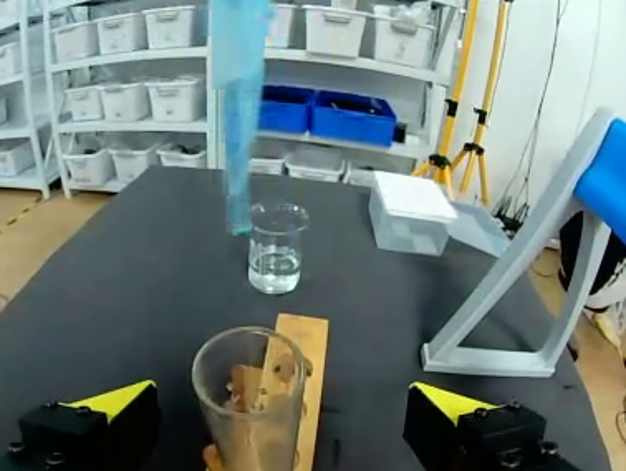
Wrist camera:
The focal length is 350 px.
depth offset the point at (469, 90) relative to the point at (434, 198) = 1.46 m
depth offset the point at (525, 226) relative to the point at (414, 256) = -0.24 m
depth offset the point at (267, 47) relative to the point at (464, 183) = -0.31 m
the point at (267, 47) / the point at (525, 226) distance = 1.68 m
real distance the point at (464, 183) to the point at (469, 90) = 0.64 m
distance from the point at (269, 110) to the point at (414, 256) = 1.39 m
